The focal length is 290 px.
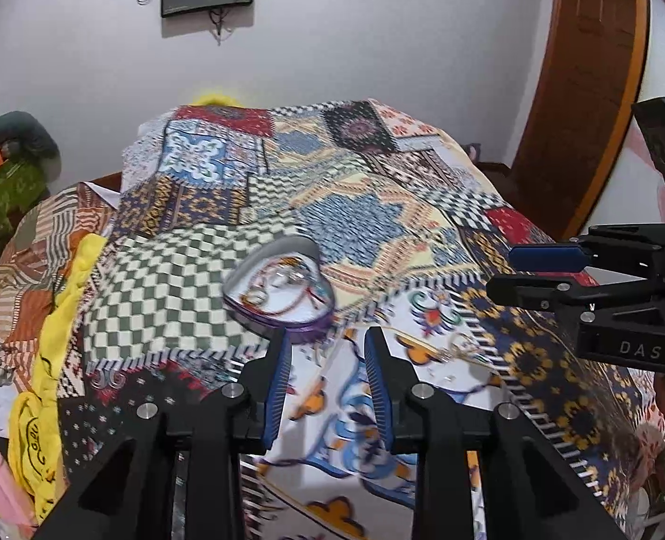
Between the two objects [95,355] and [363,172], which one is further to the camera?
[363,172]

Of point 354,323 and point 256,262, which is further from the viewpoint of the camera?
point 256,262

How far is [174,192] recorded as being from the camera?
0.397 metres

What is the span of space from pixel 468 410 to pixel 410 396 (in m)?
0.019

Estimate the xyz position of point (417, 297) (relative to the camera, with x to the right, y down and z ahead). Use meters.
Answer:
(0.071, 0.023, 0.236)

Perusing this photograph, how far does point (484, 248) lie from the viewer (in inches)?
12.43

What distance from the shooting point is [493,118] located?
5.263ft

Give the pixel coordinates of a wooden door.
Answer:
(583,92)

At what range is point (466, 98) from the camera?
4.762 ft

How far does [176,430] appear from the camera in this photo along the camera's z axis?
62mm

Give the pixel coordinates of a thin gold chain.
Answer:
(450, 350)

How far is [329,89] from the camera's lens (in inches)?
49.40

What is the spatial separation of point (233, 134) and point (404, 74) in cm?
120.9

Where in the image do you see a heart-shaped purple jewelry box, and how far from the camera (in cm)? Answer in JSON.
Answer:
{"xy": [280, 289], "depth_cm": 25.8}

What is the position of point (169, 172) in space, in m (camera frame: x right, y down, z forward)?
(-0.266, -0.159, 0.400)

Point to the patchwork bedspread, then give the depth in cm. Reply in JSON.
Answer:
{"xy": [375, 205], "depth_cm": 36.1}

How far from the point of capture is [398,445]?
0.066m

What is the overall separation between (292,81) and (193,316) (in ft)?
4.328

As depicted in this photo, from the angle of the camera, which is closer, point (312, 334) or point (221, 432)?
point (221, 432)

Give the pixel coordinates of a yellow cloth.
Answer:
(41, 383)

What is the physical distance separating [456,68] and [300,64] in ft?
3.026

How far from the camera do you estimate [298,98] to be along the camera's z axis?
1244 mm
